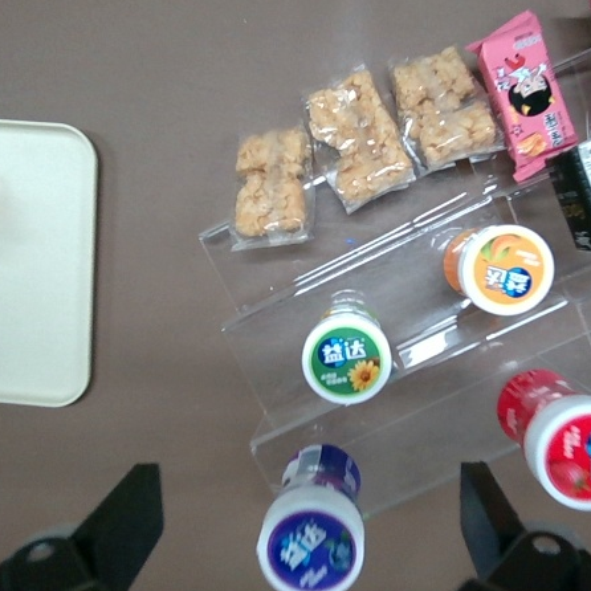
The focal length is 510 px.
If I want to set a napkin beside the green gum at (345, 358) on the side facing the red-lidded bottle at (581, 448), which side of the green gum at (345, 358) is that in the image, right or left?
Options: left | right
right
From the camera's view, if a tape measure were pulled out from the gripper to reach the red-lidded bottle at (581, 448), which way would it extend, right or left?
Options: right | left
right
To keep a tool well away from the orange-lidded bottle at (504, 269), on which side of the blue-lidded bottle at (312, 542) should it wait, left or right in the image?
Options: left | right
left
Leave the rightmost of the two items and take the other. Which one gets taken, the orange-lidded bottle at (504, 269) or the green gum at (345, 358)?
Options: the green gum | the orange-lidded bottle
the green gum
